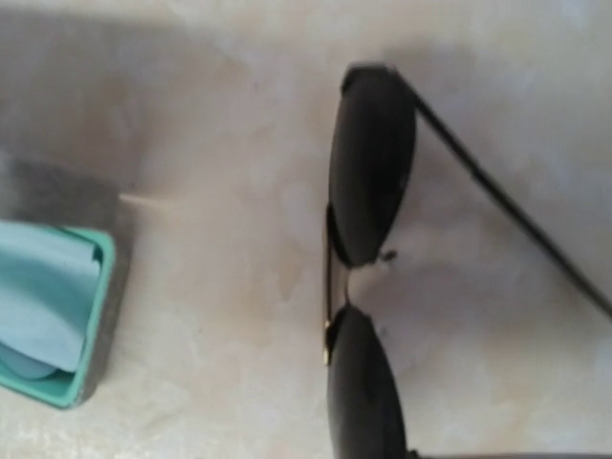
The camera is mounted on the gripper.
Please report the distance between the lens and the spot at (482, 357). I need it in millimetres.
167 millimetres
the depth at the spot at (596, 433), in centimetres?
16.2 centimetres
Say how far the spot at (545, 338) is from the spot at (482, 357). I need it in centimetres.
2.5 centimetres
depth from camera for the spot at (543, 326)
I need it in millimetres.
166 millimetres
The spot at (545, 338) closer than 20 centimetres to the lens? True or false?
true
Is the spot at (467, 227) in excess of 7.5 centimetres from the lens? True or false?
true
